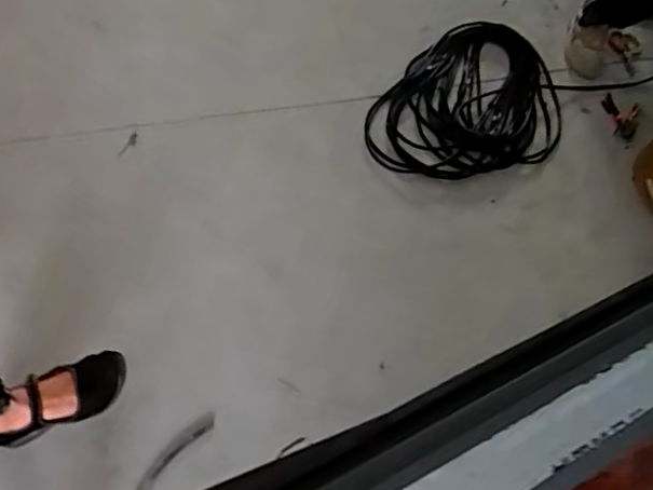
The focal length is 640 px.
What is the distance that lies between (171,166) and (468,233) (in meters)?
0.65

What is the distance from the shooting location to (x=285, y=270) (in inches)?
52.25

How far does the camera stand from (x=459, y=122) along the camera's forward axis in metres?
1.53

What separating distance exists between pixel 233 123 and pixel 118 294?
442 mm

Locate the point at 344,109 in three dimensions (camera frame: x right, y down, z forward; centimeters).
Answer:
(4.3, -31.8, 149.6)

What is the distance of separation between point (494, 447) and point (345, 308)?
105.2 centimetres

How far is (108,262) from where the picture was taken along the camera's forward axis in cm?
132.5

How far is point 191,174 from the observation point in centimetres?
134.5

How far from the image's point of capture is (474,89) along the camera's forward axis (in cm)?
160.8

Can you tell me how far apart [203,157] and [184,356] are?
1.369 ft

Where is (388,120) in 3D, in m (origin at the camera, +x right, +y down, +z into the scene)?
(0.147, -0.298, 1.525)

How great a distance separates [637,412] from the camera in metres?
0.28

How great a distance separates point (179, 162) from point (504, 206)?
72.1cm

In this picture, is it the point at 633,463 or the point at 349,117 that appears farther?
the point at 349,117

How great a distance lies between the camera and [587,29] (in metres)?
1.71

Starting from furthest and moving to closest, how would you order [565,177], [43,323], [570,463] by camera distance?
[565,177] > [43,323] > [570,463]

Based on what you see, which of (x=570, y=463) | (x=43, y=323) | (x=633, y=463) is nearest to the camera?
(x=570, y=463)

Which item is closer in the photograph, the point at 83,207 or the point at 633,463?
the point at 633,463

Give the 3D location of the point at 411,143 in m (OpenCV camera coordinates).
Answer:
(0.200, -0.239, 1.494)

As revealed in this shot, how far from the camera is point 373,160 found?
1443 millimetres

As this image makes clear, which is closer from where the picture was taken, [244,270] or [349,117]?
[244,270]

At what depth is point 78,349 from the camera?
1.27m

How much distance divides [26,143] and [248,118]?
0.47 metres
